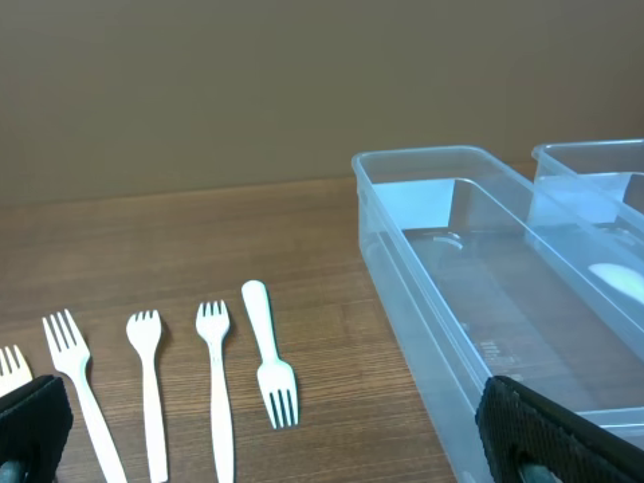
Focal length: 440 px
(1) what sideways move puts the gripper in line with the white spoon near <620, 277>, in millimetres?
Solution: right by 260 mm
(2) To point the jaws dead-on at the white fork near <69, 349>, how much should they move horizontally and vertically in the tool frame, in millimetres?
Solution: left by 171 mm / down by 163 mm
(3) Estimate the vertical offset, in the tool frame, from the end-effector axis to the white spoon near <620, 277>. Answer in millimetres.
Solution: down by 94 mm
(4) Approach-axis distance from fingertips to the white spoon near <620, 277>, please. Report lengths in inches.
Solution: roughly 8.3 in
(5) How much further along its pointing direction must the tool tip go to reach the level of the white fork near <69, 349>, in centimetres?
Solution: roughly 21.1 cm
